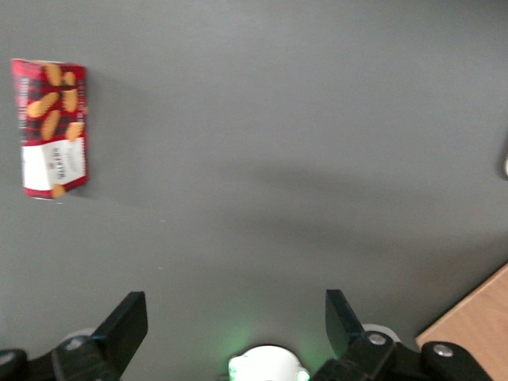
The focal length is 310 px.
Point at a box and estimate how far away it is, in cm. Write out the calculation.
Pixel: (50, 89)
Opposite edges: (48, 61), (54, 198)
Size in the image = √((54 − 48)² + (198 − 61)²) = 137 px
Real size ≈ 21.3 cm
Distance from the camera = focal length × real size ÷ size in the image = 310 × 21.3 ÷ 137 = 48.2 cm
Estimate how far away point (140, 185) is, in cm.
59.4
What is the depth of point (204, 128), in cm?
54.9
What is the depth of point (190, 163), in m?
0.574
